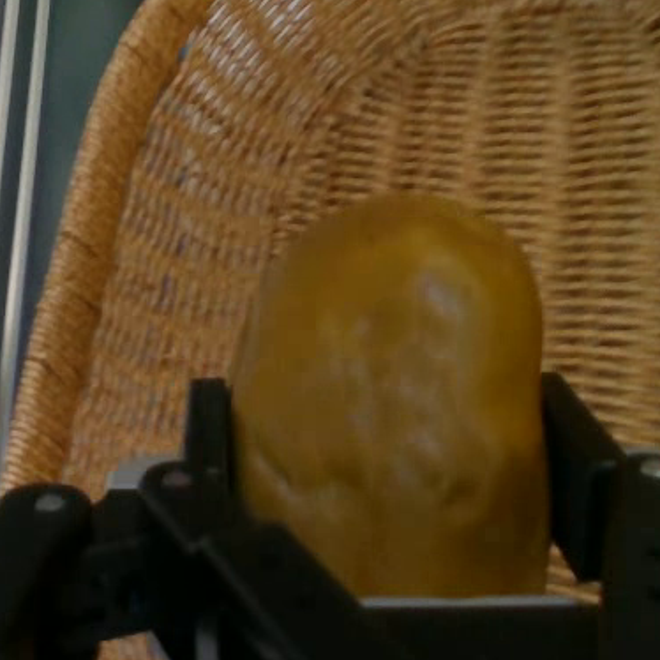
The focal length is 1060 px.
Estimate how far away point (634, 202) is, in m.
0.339
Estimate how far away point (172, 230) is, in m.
0.387
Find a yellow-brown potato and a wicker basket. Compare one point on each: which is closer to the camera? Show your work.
Yellow-brown potato: pixel (389, 429), depth: about 15.4 cm
Wicker basket: pixel (486, 16), depth: about 38.6 cm
Comparison: 15.4 < 38.6
Closer to the camera: yellow-brown potato
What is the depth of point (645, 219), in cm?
33.6
